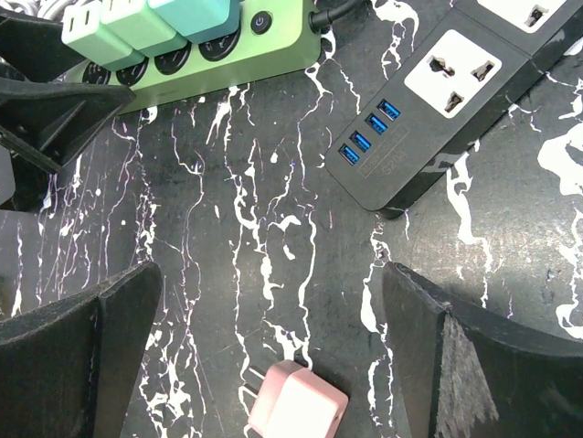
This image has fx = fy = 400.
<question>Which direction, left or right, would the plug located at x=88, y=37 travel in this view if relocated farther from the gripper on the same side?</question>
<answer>left</answer>
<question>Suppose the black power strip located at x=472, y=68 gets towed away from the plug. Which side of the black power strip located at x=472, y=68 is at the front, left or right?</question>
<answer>right</answer>
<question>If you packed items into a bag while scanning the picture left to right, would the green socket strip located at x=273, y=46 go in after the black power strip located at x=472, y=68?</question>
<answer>no</answer>
